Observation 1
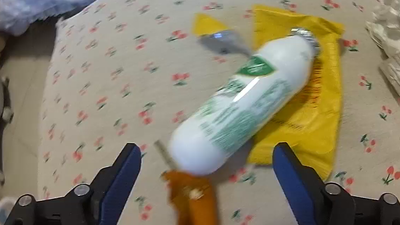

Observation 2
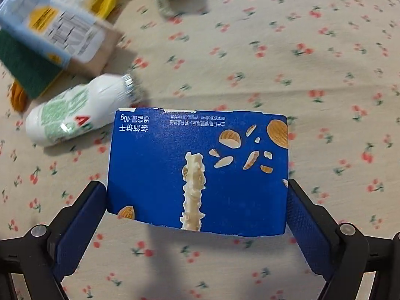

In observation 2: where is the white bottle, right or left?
Left
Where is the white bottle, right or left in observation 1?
Right
